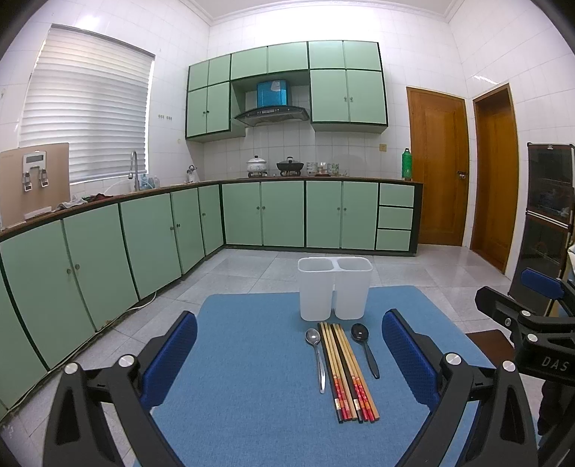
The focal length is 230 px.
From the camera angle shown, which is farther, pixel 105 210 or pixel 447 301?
pixel 447 301

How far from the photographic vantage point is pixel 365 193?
2.068 m

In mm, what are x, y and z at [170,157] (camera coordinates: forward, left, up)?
(2215, 1304, 859)

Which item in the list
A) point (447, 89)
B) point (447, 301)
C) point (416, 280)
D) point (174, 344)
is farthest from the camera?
point (447, 89)

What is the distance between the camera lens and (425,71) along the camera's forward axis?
1.922m

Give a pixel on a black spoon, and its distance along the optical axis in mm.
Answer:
[360, 332], 379 mm

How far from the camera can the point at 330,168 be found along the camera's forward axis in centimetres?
220.8

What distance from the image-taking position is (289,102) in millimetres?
2330

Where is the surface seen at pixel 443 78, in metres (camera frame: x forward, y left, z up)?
(1.881, -1.961, 2.015)

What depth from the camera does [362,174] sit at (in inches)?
98.69

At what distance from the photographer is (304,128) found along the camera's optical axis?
251.6cm

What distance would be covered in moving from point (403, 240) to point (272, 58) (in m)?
2.385

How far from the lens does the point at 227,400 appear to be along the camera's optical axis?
0.263 m

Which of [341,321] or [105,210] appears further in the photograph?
[105,210]

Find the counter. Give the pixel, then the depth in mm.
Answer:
(252,421), 230 mm

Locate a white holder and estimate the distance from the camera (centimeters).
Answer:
(335, 289), 45.5 centimeters

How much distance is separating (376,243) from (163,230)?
1921 mm

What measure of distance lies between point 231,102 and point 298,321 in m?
2.520

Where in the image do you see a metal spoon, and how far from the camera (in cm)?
(313,336), 38.5 cm

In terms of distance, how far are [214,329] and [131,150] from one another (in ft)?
6.741

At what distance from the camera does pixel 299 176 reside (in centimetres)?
242.7
